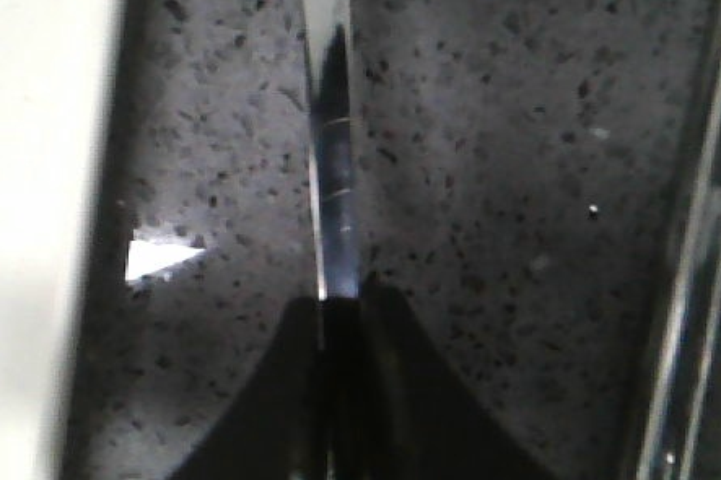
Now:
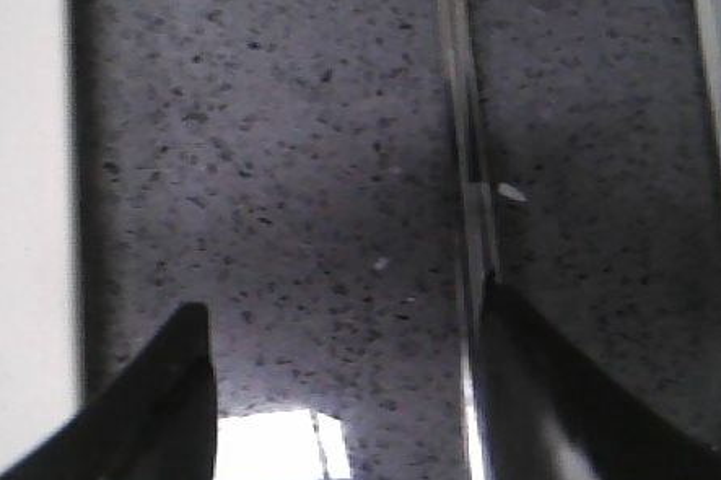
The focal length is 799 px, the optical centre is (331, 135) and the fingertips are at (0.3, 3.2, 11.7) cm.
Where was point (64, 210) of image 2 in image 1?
[97, 62]
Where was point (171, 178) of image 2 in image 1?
[262, 50]
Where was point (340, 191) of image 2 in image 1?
[510, 141]
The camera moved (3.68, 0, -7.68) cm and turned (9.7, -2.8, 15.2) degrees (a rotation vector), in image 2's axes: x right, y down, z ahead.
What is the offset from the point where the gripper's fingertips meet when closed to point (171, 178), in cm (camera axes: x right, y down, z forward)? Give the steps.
Match in image 1: (262, 50)
Lens distortion: small
Without the rotation = (262, 50) rotated by (-9.7, 2.8, -15.2) degrees = (299, 200)
Disparity in x = 299 - 171 = 128 px
Pixels from centre = 299 - 331 = -32 px
Depth = (focal length * move right - pixels from centre * move ahead) / disparity = (799 * 3.68 - (-32) * (-7.68)) / 128 = (2940.32 - 245.76) / 128 = 2694.56 / 128 = 21.1 cm
Right of the camera = (x - centre x) * depth / focal length = (171 - 331) * 21.1 / 799 = -4.2 cm
Down from the camera = (y - centre y) * depth / focal length = (178 - 135) * 21.1 / 799 = 1.1 cm
Offset = (right, down, depth) - fingertips = (-4.2, 1.1, 21.1) - (0.3, 3.2, 11.7) = (-4.5, -2.1, 9.4) cm
Between the fingers? no
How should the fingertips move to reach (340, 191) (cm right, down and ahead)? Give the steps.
Match in image 1: (510, 141)
Lens distortion: small
Without the rotation = (510, 141) rotated by (-9.7, 2.8, -15.2) degrees = (567, 223)
Disparity in x = 567 - 340 = 227 px
Pixels from centre = 567 - 331 = 236 px
Depth = (focal length * move right - pixels from centre * move ahead) / disparity = (799 * 3.68 - 236 * (-7.68)) / 227 = (2940.32 - (-1812.48)) / 227 = 4752.8 / 227 = 20.9 cm
Right of the camera = (x - centre x) * depth / focal length = (340 - 331) * 20.9 / 799 = 0.2 cm
Down from the camera = (y - centre y) * depth / focal length = (191 - 135) * 20.9 / 799 = 1.5 cm
Offset = (right, down, depth) - fingertips = (0.2, 1.5, 20.9) - (0.3, 3.2, 11.7) = (-0.1, -1.7, 9.2) cm
Between the fingers? no
